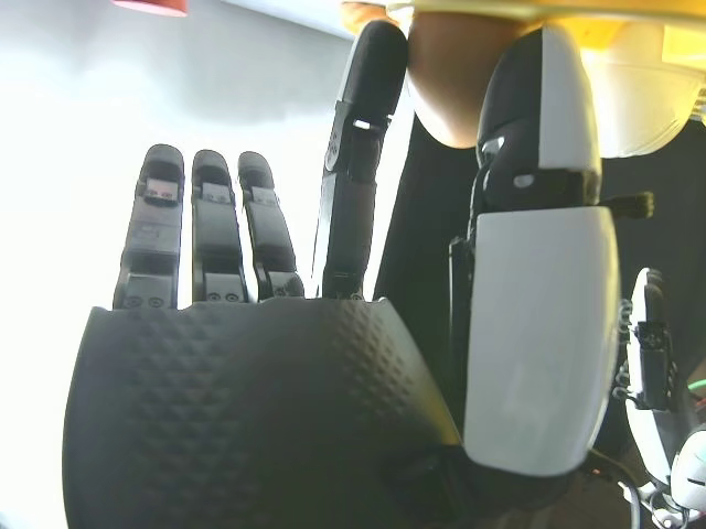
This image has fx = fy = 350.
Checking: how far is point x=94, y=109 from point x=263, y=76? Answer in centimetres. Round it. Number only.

14

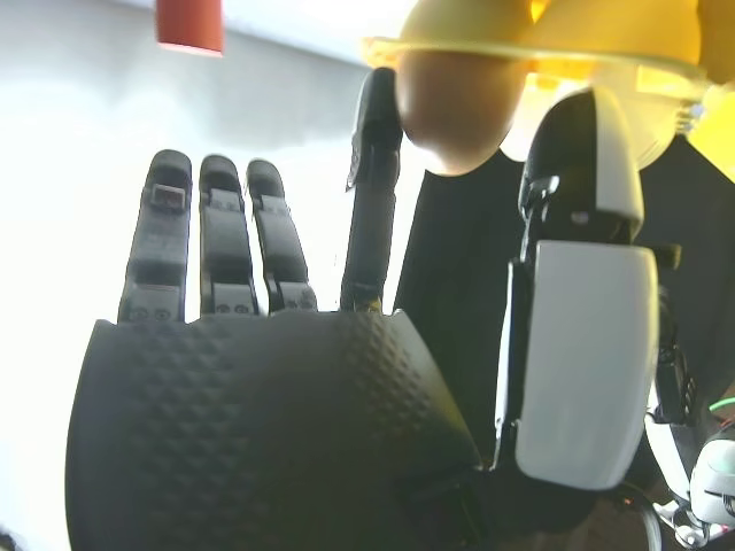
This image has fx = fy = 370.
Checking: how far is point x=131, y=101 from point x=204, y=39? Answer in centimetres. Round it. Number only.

14

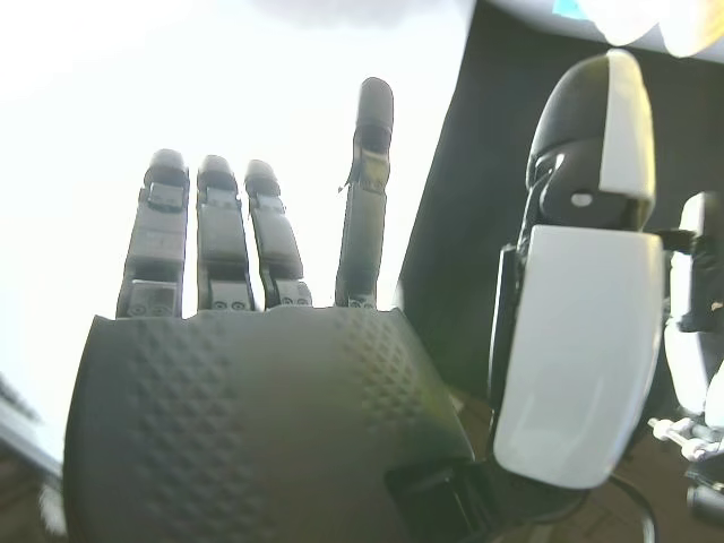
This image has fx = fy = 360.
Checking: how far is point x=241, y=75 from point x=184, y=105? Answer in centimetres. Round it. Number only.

6

